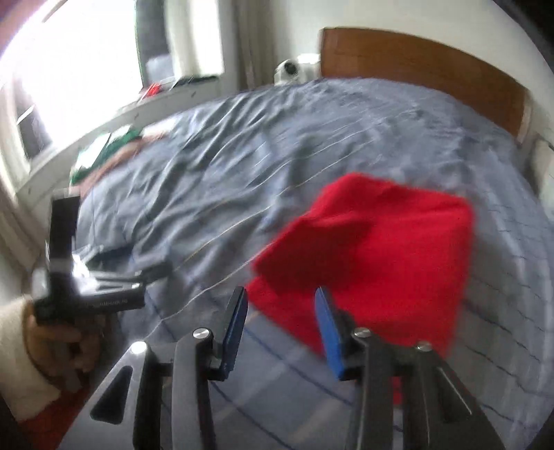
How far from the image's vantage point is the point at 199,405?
40mm

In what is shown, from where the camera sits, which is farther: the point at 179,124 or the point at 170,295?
the point at 179,124

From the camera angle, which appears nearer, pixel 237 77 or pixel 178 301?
pixel 178 301

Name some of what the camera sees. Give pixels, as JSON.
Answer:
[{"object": "cream knitted sleeve", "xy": [21, 350]}]

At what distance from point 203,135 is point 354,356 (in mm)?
599

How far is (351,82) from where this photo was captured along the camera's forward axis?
107.6 centimetres

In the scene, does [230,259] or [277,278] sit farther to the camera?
[230,259]

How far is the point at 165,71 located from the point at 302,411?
2.769 meters

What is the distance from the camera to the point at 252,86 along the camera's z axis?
186.3 centimetres

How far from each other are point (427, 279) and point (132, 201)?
0.436 m

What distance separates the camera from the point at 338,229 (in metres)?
0.199

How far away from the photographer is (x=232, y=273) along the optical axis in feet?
0.666

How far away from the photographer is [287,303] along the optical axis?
16.3 cm

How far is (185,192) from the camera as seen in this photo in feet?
1.031

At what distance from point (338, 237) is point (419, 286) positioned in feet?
0.292

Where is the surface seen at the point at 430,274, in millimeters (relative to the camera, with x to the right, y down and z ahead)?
(120, 30, 137)

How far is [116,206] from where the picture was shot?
315 mm

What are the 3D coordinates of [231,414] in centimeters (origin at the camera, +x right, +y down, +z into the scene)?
(-3.6, 13.2, 11.5)
